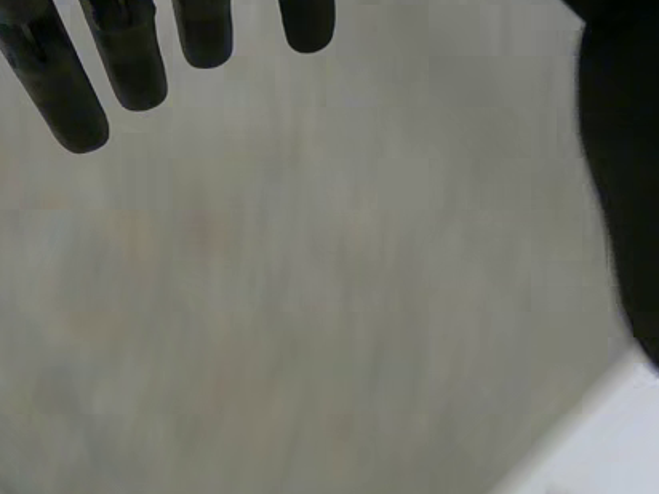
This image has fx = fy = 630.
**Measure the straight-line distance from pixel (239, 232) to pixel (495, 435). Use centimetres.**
About 32.6 cm.

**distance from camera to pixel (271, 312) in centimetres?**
About 59.7 cm.

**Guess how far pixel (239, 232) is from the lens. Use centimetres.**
About 59.6 cm.

